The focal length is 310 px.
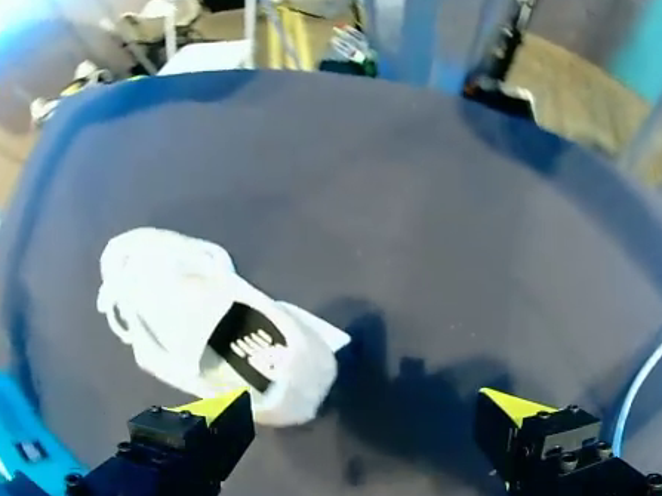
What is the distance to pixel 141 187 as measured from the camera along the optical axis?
1.216 ft

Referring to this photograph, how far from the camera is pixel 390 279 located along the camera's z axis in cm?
28.6

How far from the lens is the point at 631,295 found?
237 mm

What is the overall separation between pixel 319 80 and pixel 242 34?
189.4 centimetres

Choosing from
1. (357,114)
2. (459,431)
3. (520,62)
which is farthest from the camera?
(520,62)

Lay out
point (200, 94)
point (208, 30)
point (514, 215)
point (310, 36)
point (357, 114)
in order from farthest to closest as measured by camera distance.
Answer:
1. point (208, 30)
2. point (310, 36)
3. point (200, 94)
4. point (357, 114)
5. point (514, 215)

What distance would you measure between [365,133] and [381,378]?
259mm

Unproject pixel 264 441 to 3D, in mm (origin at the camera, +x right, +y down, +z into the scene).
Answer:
(-69, 183, 254)

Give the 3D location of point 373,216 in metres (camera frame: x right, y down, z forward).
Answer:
(0.042, -0.031, 0.307)

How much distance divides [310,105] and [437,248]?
0.765ft

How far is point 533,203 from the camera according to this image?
289 millimetres

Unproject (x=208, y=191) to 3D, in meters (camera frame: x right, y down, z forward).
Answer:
(-0.146, -0.068, 0.347)

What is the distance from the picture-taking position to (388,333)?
0.890 ft

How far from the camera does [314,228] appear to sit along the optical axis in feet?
1.025

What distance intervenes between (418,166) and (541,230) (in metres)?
0.151

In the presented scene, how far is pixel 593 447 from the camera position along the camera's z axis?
0.045m

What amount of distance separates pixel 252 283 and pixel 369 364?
0.138 metres

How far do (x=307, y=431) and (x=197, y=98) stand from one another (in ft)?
1.511

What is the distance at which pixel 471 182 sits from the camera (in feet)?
1.001

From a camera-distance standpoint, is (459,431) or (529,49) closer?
(459,431)

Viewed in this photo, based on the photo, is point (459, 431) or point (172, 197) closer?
point (459, 431)

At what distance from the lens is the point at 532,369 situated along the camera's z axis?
0.783 ft

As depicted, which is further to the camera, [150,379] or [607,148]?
[607,148]
